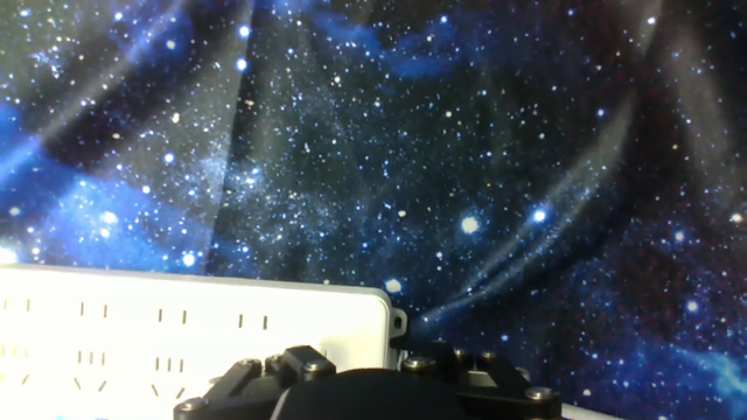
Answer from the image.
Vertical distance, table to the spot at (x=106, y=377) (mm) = 28
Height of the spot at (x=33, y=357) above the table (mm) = 29
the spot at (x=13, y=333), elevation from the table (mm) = 29
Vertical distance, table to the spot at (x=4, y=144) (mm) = 0
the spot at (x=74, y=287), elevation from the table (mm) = 27
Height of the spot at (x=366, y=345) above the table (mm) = 28
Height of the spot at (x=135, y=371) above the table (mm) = 28
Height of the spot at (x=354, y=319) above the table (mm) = 27
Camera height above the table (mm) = 290
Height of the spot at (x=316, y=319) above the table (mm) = 28
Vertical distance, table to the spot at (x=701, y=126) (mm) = 0
